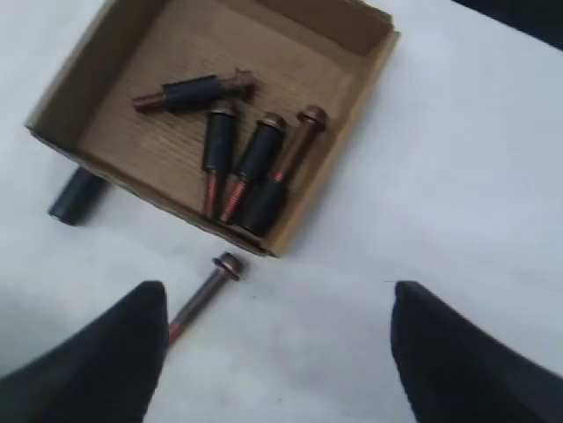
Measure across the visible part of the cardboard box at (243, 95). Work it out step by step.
Actual span ≈ 15.3 cm
Edge pixels: (96, 17), (341, 147)
Span in the image = √((341 - 96)² + (147 - 17)²) = 277 px
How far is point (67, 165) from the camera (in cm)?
26.7
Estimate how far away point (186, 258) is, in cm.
26.3
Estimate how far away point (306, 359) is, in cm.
26.0
